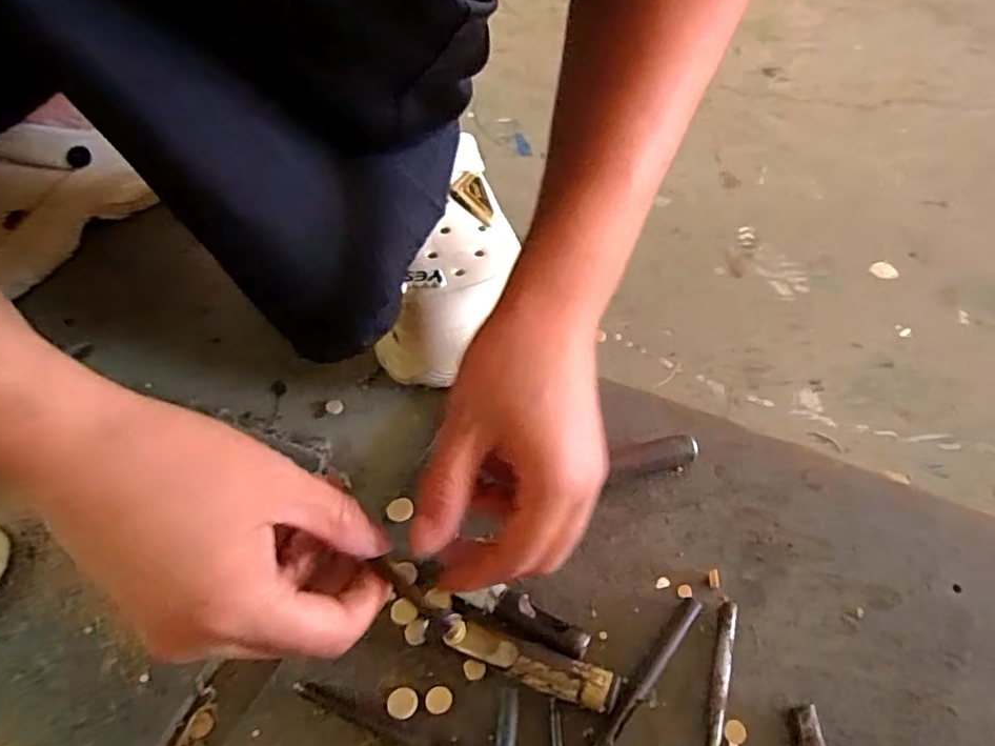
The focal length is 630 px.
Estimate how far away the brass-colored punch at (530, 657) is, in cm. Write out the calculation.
Endpoints: (444, 634), (615, 696)
Actual size ≈ 8.4 cm
Size in pixels = √((615 - 444)² + (696 - 634)²) = 182 px
Depth = focal length × actual size / size in pixels = 630 × 8.4 / 182 = 29.1 cm
